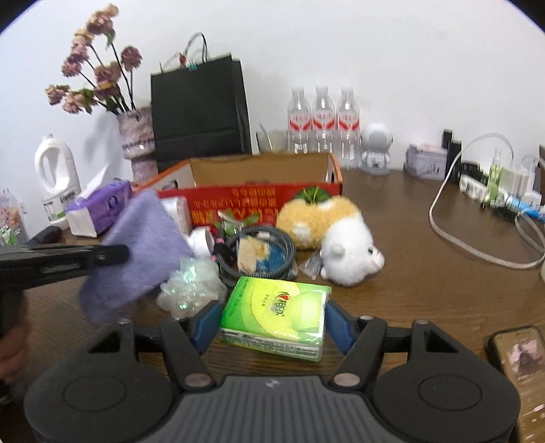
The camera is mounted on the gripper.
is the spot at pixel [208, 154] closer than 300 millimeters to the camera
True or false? false
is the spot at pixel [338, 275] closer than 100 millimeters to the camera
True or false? false
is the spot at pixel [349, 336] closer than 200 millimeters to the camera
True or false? true
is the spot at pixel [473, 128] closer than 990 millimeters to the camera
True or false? true
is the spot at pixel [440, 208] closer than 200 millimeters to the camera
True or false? false
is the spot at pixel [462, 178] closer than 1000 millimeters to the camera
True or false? true
